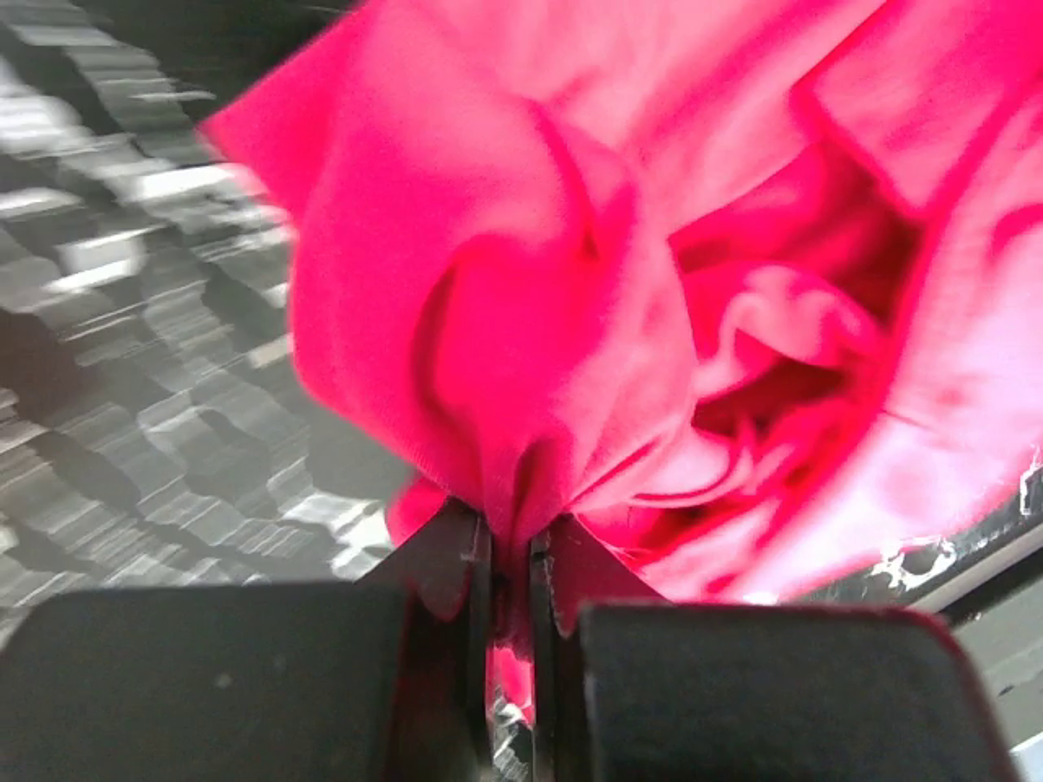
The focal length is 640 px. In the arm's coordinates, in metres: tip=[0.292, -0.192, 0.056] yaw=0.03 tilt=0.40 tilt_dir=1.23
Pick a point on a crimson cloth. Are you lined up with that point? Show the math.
Crimson cloth: at (603, 191)
Where the gripper would land: (492, 385)
Error right in the image ≈ 0.019 m
Error up in the image ≈ 0.063 m
Image right, in the arm's axes = (cos(yaw), sin(yaw)) = (cos(0.03), sin(0.03)) = (1.000, 0.030)
Image up, in the arm's axes = (-sin(yaw), cos(yaw)) = (-0.030, 1.000)
Move = error right × image right + error up × image up = 0.019 × (1.000, 0.030) + 0.063 × (-0.030, 1.000) = (0.017, 0.064) m
Target = tip + move = (0.292, -0.192) + (0.017, 0.064) = (0.309, -0.128) m
Length of the move = √(0.017² + 0.064²) = 0.066 m
Lined up (within 0.02 m)? 0.066 ≥ 0.02, so no
